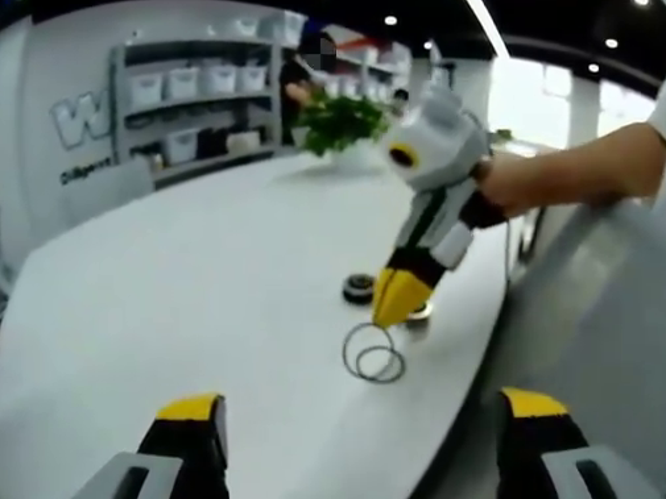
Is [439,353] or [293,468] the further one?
[439,353]

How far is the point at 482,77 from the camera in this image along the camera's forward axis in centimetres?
388.9

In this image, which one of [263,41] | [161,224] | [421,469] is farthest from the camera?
[263,41]

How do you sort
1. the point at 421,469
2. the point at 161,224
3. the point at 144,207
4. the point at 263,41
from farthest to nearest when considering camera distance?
the point at 263,41
the point at 144,207
the point at 161,224
the point at 421,469

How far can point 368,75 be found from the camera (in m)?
3.477

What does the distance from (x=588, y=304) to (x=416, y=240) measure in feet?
0.570

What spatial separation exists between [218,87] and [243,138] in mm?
612

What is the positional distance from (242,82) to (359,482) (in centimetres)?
259.9

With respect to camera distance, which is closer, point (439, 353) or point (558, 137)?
point (439, 353)

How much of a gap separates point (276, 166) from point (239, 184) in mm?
307

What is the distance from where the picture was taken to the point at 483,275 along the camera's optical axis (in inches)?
14.09

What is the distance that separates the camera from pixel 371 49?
2.940 m

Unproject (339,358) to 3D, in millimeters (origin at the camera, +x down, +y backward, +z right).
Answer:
(101, -246, 5)

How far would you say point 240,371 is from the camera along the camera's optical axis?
0.231 m

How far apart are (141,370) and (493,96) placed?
219.35 inches

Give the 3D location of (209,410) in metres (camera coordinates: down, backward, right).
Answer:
(0.060, -0.086, -0.048)

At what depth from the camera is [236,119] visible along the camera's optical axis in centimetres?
262.7

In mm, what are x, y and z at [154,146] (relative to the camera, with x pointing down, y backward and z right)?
(-968, -2092, -1660)

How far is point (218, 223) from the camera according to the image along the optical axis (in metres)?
0.577

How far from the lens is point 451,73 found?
70.02 inches

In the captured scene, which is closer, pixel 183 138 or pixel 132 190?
pixel 132 190

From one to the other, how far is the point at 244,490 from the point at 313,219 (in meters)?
0.489

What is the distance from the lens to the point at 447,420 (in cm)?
17.7
